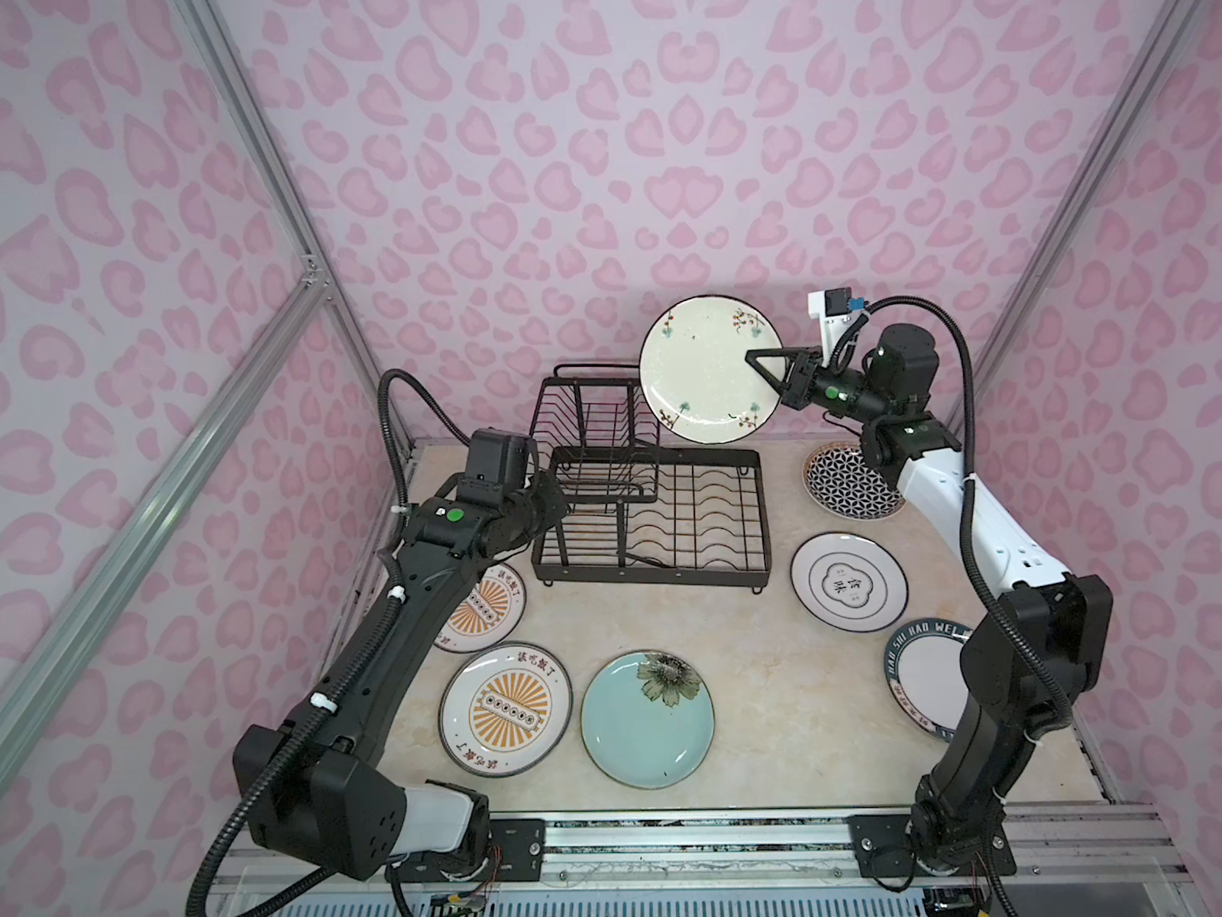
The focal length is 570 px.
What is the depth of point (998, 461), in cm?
112.1
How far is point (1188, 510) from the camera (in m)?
0.74
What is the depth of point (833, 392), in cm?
69.9
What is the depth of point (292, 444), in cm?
90.5
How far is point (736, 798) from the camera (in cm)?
79.3
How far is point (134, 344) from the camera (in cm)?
63.6
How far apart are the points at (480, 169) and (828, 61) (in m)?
0.51
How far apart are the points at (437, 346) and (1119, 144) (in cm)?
111.7
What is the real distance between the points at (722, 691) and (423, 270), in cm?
84.9
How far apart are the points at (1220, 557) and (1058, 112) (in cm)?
63.0
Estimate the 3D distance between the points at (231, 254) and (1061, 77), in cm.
114.8
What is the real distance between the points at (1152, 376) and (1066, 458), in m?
0.20
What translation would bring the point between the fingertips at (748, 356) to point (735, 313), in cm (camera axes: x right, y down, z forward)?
-2.2, -5.0, -2.3
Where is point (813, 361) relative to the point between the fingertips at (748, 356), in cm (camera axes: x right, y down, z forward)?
6.8, 2.1, -6.1
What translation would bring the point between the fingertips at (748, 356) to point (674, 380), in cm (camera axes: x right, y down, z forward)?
-9.8, 2.9, 2.2
